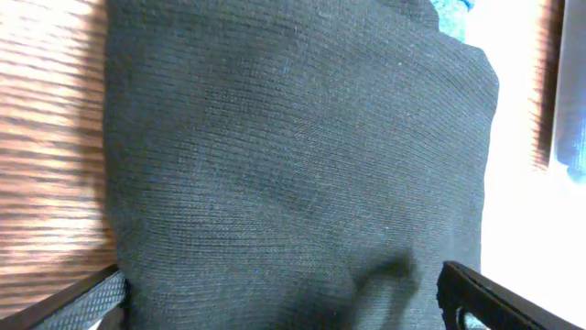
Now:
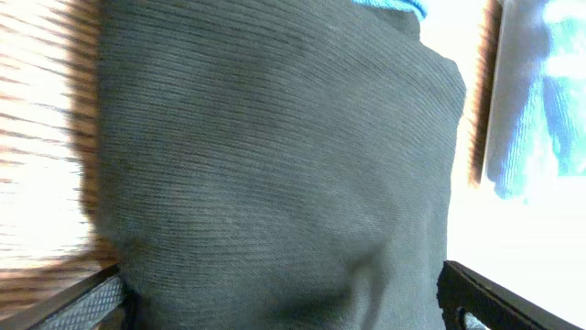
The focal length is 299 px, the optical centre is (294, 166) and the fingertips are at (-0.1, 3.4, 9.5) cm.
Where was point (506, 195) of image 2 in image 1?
[581, 178]
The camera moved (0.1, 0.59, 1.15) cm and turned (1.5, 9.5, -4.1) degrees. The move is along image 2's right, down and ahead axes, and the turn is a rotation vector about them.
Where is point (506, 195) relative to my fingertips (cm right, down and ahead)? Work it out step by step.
Match in image 1: (581, 178)
Lens distortion: small
Without the rotation = (581, 178) rotated by (-1.5, -9.5, 4.1) degrees = (497, 200)
Parallax in x = 497 - 506 = -9 px, too small to triangulate
Estimated depth ≈ 25.3 cm
Right of the camera ≈ 18.3 cm
Down from the camera ≈ 2.5 cm
From the fingertips = (right, down, depth) - fingertips = (18.3, 2.5, 25.3) - (-0.1, 3.4, 9.5) = (18.4, -0.9, 15.8) cm
Is that point where the fingertips would close? no
